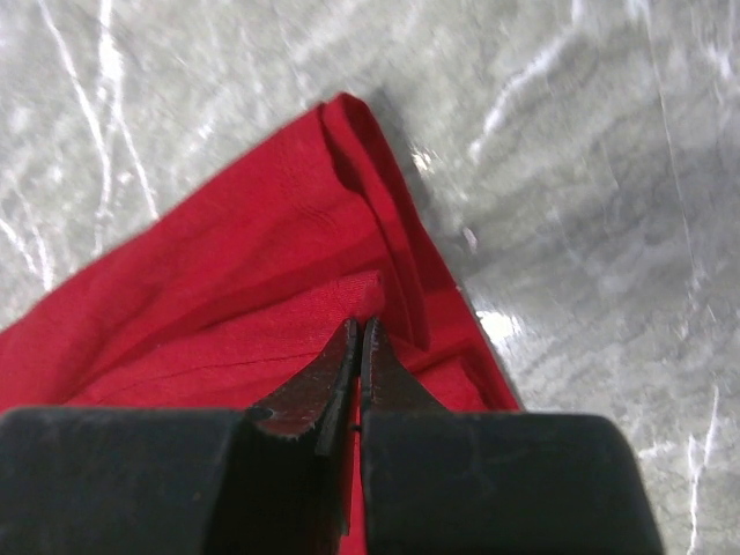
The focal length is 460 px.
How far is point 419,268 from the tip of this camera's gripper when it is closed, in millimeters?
42

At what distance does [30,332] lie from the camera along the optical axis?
270mm

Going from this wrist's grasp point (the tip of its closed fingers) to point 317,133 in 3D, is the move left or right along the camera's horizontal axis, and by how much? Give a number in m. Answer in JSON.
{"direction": "left", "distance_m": 0.019}

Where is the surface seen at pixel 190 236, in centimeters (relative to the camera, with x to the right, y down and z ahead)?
(-8.9, -1.8, 21.2)

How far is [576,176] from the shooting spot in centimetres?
15.4

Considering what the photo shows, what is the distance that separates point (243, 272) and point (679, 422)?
7.26 inches

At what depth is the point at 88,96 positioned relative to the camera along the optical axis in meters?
0.222

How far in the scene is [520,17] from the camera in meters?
0.147

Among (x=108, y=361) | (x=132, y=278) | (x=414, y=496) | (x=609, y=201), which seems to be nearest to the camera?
(x=414, y=496)

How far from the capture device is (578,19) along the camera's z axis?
141mm

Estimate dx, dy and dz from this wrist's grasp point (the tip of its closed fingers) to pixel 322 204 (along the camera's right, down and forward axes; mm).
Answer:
(-18, -47, 34)

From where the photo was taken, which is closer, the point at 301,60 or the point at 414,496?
the point at 414,496

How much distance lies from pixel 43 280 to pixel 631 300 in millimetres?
317

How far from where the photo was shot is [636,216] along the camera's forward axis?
0.151 m

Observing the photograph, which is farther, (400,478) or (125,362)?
(125,362)

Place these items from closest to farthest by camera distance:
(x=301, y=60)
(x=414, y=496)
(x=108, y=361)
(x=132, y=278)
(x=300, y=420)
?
(x=414, y=496) < (x=300, y=420) < (x=301, y=60) < (x=132, y=278) < (x=108, y=361)

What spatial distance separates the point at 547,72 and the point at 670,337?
100mm

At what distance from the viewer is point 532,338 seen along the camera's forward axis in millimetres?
176

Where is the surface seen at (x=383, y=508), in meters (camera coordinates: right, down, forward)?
(0.000, 0.015, 0.030)

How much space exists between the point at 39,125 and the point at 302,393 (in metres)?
0.248

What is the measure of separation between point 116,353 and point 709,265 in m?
0.276

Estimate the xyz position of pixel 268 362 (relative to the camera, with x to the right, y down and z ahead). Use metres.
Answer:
(-0.052, 0.041, 0.212)

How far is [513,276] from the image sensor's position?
171 millimetres

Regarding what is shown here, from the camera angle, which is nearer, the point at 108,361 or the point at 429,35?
the point at 429,35

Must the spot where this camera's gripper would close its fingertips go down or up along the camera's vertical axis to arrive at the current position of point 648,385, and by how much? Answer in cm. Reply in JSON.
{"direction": "down", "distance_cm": 2.2}

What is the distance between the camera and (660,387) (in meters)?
0.164

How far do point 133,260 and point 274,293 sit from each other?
0.084m
